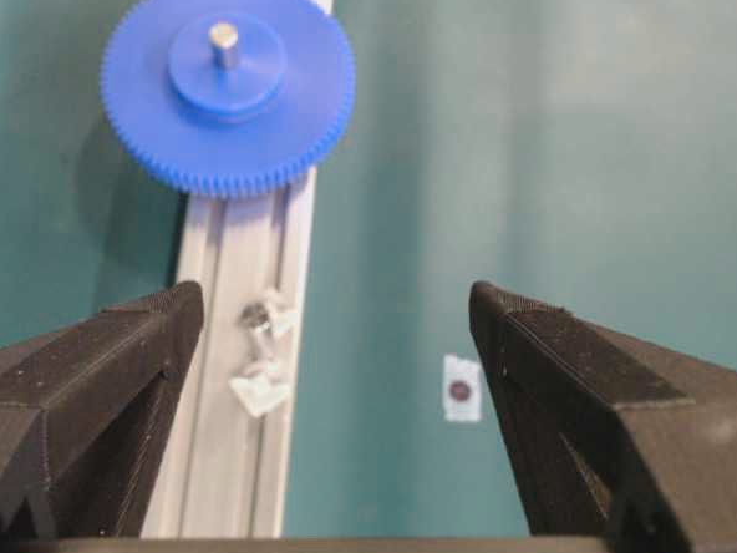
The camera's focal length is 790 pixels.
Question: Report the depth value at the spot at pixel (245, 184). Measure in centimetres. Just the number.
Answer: 36.2

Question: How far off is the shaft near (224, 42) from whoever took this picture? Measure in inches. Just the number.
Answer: 13.5

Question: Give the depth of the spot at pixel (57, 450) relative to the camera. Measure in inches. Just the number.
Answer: 3.8

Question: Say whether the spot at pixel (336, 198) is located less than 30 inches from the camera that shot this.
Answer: Yes.

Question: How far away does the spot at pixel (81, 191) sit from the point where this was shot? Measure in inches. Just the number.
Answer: 16.0

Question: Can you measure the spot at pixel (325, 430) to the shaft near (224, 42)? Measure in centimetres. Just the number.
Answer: 17.9

